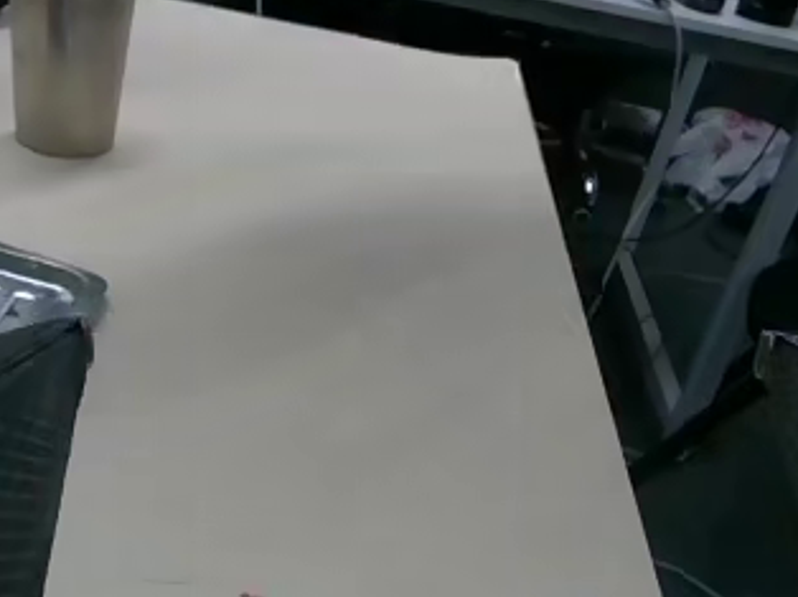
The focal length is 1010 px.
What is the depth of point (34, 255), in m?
0.377
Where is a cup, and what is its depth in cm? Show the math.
Position in the image: (67, 26)
Edges: (13, 53), (125, 53)
Size in the image = 125 - 13 = 112 px
Real size ≈ 5.1 cm
Distance = focal length * real size / size in the image = 1010 * 5.1 / 112 = 46.0 cm
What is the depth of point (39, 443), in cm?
8.8
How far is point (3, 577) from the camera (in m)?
0.079
